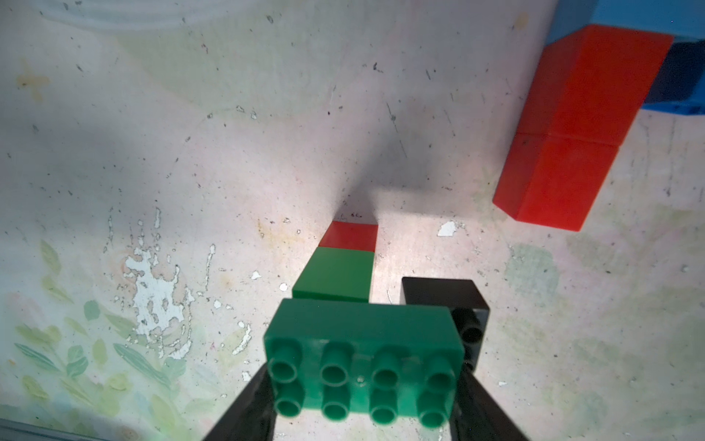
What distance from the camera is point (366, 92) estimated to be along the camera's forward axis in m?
0.15

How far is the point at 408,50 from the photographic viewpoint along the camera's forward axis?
0.451ft

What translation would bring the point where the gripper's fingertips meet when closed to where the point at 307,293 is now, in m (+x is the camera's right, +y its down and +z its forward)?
(-0.020, -0.026, 0.004)

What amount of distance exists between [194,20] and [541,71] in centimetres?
19.6

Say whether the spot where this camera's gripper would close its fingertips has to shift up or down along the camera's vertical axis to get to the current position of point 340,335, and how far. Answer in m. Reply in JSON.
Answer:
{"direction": "up", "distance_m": 0.020}

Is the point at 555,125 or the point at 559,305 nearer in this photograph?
the point at 555,125

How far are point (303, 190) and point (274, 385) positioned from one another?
4.55 inches

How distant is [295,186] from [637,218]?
0.21 metres

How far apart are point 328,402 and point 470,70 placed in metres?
0.16

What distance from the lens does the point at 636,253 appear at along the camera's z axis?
15.6 cm

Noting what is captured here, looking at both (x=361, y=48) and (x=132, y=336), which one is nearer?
(x=361, y=48)

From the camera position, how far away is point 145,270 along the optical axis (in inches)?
8.44

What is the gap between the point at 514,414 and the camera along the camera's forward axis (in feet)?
0.69

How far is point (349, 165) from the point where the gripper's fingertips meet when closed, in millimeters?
111

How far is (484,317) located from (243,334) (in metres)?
0.21

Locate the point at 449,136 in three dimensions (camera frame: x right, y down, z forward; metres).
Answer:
(0.056, -0.051, 0.149)

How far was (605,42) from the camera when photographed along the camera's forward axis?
0.331ft

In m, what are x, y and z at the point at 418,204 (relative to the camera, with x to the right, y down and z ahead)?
(0.041, -0.014, 0.164)

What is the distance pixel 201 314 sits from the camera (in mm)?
222

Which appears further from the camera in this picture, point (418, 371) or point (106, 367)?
point (106, 367)

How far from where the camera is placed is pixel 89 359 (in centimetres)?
26.1

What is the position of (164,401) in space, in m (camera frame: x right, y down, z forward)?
(-0.209, 0.176, 0.269)

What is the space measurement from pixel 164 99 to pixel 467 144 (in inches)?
7.80

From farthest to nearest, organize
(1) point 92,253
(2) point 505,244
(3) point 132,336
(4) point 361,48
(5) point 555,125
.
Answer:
(3) point 132,336 → (1) point 92,253 → (2) point 505,244 → (4) point 361,48 → (5) point 555,125

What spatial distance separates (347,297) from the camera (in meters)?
0.10

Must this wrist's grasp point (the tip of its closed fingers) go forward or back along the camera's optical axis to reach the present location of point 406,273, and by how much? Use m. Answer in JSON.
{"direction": "forward", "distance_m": 0.086}

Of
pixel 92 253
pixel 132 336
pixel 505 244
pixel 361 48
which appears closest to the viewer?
pixel 361 48
